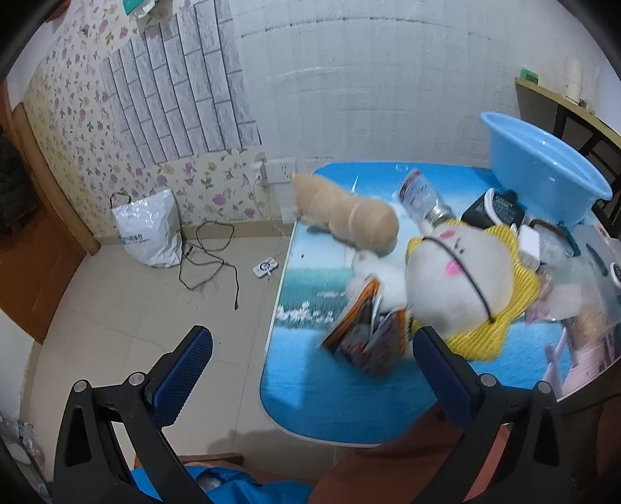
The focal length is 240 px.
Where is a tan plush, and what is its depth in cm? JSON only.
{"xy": [346, 213], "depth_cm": 19.8}
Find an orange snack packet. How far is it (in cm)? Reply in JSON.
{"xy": [369, 333], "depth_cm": 12.3}
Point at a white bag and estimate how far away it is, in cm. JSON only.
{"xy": [146, 233], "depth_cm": 90.4}
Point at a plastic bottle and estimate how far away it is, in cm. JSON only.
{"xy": [421, 196], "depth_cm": 21.8}
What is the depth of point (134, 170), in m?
0.84
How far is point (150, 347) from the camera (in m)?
0.76
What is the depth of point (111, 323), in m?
0.86
